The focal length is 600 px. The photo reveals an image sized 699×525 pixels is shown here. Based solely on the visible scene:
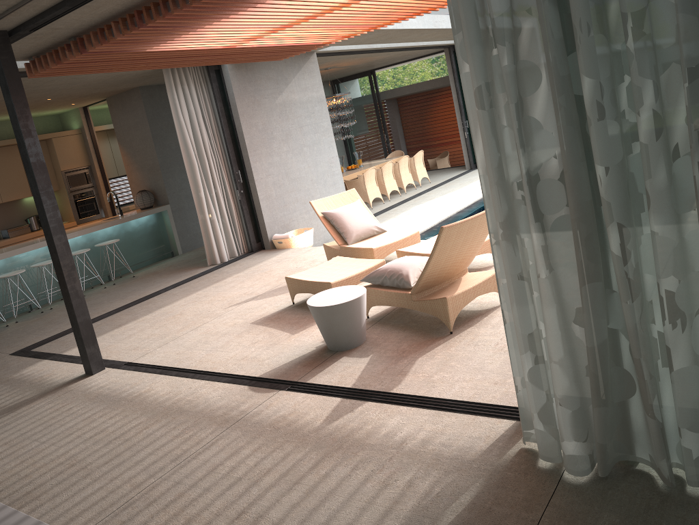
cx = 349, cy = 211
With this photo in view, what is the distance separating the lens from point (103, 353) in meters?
5.87

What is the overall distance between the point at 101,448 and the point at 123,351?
6.82ft

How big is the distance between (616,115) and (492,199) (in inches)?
23.0

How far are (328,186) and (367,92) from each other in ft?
27.2

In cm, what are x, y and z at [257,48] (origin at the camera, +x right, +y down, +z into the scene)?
(-114, -202, 750)

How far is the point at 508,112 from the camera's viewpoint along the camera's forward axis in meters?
2.52

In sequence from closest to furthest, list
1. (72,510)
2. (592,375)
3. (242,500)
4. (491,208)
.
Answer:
(592,375) < (491,208) < (242,500) < (72,510)

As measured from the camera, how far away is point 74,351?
6.16m

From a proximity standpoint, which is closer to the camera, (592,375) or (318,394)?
(592,375)

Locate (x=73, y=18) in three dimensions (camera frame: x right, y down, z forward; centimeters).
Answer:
(-227, -159, 497)

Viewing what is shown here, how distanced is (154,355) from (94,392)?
2.37ft

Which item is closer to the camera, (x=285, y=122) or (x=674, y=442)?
(x=674, y=442)

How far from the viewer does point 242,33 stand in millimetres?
6236

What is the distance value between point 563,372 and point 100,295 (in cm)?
752

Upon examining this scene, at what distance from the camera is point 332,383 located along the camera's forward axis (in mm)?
4068

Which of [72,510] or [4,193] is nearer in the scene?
[72,510]

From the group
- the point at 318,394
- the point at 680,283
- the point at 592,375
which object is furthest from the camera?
the point at 318,394

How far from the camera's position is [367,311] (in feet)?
17.0

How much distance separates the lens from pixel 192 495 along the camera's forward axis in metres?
3.06

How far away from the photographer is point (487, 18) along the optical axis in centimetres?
248

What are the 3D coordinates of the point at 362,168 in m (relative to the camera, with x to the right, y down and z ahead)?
(0.32, -1.03, 14.40)

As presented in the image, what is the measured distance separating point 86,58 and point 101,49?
337 mm

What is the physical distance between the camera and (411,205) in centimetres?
1246
